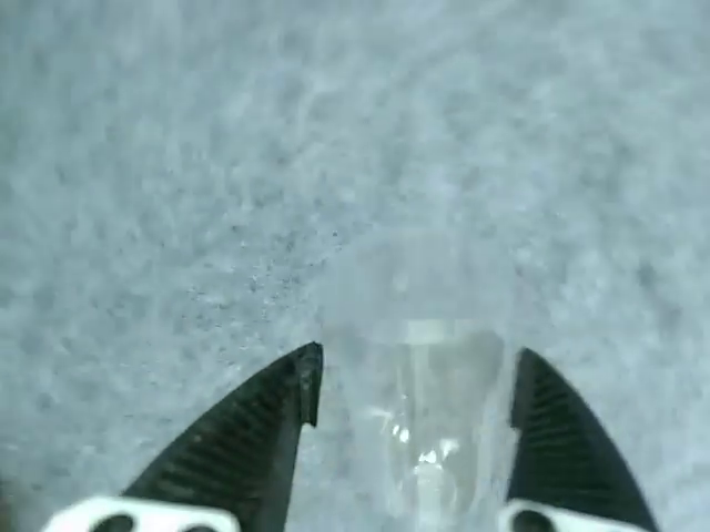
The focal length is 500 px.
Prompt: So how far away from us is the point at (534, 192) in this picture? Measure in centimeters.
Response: 14.1 cm

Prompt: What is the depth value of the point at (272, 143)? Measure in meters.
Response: 0.137 m

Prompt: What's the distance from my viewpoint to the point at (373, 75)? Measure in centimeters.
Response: 12.9 cm

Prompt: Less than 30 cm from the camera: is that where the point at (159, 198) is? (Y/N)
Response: Y

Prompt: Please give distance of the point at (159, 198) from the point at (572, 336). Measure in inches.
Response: 5.3 in

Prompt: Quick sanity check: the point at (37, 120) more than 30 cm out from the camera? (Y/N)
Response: N

